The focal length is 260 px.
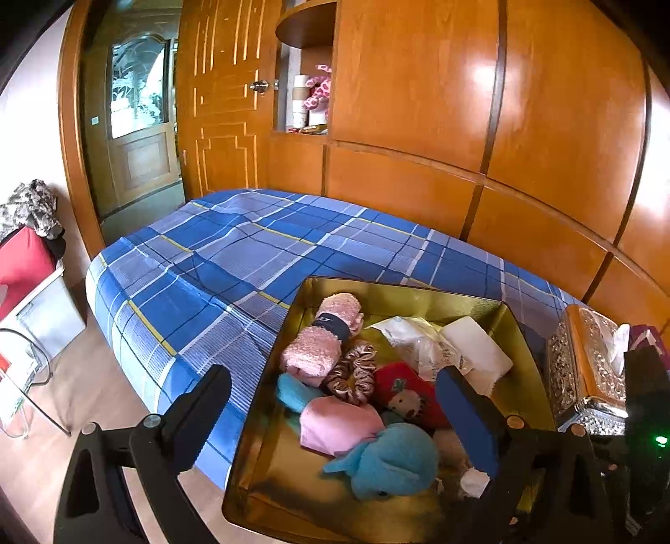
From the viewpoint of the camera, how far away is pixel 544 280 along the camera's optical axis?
44.6cm

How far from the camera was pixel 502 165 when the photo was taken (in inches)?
16.03

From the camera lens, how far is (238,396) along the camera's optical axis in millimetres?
236

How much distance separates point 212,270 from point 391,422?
35.0 cm

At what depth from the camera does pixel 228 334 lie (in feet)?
0.976

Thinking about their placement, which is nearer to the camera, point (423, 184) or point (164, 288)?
point (164, 288)

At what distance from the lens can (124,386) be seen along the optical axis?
742 mm

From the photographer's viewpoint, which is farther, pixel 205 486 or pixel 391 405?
pixel 205 486

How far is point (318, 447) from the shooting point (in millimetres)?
186

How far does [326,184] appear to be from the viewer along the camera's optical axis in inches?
26.35

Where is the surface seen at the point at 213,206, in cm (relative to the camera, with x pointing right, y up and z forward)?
(-32.2, 23.2, 61.5)

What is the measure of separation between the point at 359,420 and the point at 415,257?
348mm

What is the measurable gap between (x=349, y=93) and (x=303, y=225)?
358 millimetres

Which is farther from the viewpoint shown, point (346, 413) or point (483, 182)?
point (483, 182)

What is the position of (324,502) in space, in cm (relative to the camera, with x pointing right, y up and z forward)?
(-0.7, -17.7, 16.3)

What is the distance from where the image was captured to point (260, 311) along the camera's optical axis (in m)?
0.334

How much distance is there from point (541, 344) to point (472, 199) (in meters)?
0.346

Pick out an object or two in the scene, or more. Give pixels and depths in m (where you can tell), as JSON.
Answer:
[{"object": "blue plaid bed", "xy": [251, 251], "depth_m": 0.446}, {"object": "red box", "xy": [21, 264]}]
